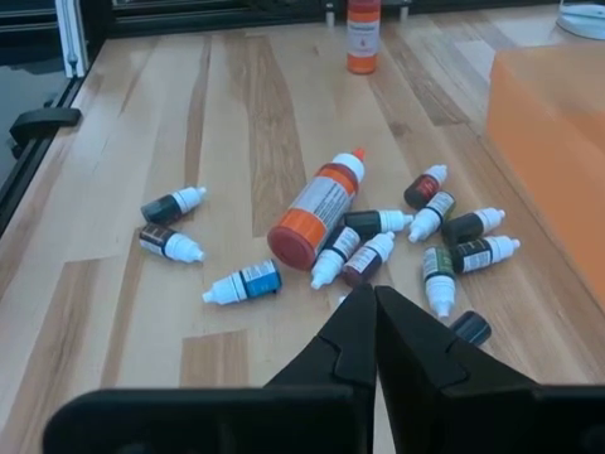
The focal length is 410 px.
(1) Camera-to-point at [211, 255] range? Tell me briefly.
Solution: It's 0.29 metres away.
(2) For this photo, is the point at [23, 22] or the point at [548, 191] closer to the camera? Tell me briefly.
Solution: The point at [548, 191], by the look of it.
(3) What is the Euclidean distance between the point at [112, 148] and the point at [211, 255]? Tell me briefly.
Solution: Close to 0.18 metres.
(4) What's the depth to the point at [494, 183]? Tell me briefly.
Solution: Roughly 0.33 metres from the viewpoint.
(5) Which one is closer to the lens, the point at [427, 370] or the point at [112, 148], in this image? Tell me briefly.
Solution: That's the point at [427, 370].
(6) How far is the point at [575, 139] from me, looking through this camera? Tell me briefly.
Solution: I'd say 0.36 metres.
